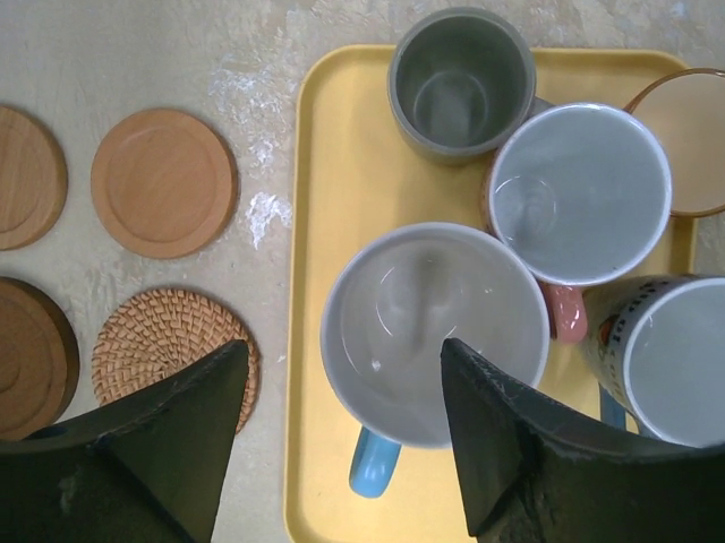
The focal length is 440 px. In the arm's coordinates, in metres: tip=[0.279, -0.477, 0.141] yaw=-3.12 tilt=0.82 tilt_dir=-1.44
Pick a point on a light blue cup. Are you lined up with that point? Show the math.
Light blue cup: at (428, 283)
Spot straight below the gripper: (352, 339)
Offset right in the image ≈ 0.032 m
Offset up in the image ≈ 0.018 m
Image right, in the arm's axes = (cos(yaw), sin(yaw)) = (cos(-3.12), sin(-3.12)) = (-1.000, -0.022)
Image up, in the arm's axes = (-sin(yaw), cos(yaw)) = (0.022, -1.000)
Move = offset right × image right + offset up × image up = 0.032 × (-1.000, -0.022) + 0.018 × (0.022, -1.000) = (-0.032, -0.019) m
Goal = tip + move = (0.279, -0.477) + (-0.032, -0.019) = (0.247, -0.496) m
Length of the move = √((-0.032)² + (-0.019)²) = 0.037 m
Lined up (within 0.02 m)? 0.037 ≥ 0.02, so no
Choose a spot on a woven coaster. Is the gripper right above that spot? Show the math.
Woven coaster: at (164, 328)
Spot straight below the gripper: (352, 339)
Offset right in the image ≈ -0.129 m
Offset up in the image ≈ -0.011 m (measured parallel to the ground, though from here the point appears above the landing spot)
Image right, in the arm's axes = (cos(yaw), sin(yaw)) = (cos(-3.12), sin(-3.12)) = (-1.000, -0.022)
Image up, in the arm's axes = (-sin(yaw), cos(yaw)) = (0.022, -1.000)
Move = offset right × image right + offset up × image up = -0.129 × (-1.000, -0.022) + (-0.011) × (0.022, -1.000) = (0.129, 0.014) m
Goal = tip + move = (0.279, -0.477) + (0.129, 0.014) = (0.408, -0.463) m
Length of the move = √(0.129² + 0.014²) = 0.130 m
Lined up (within 0.02 m)? 0.130 ≥ 0.02, so no
